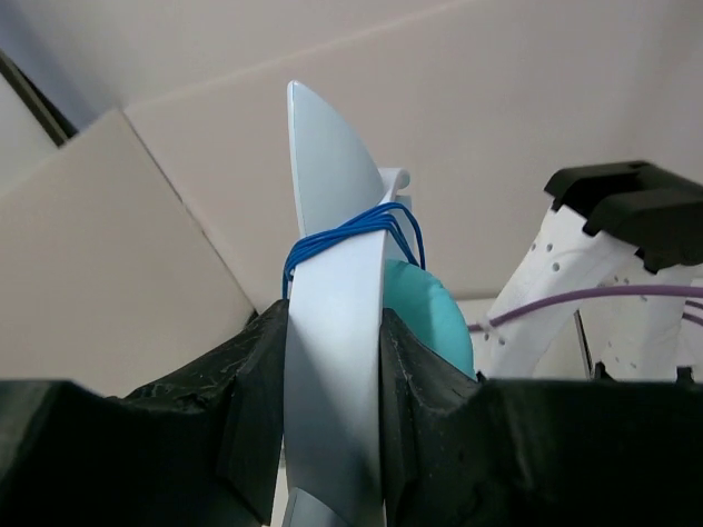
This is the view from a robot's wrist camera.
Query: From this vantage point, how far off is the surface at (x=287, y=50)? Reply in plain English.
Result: Close to 660 mm.
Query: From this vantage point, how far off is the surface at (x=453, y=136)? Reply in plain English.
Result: Close to 687 mm.
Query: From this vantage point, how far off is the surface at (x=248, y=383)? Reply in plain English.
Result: Close to 86 mm.
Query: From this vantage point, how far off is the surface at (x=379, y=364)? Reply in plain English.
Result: Close to 123 mm.
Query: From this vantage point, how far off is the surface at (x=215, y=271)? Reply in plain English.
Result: Close to 1001 mm.
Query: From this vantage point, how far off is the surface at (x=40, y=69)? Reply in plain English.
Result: Close to 785 mm.
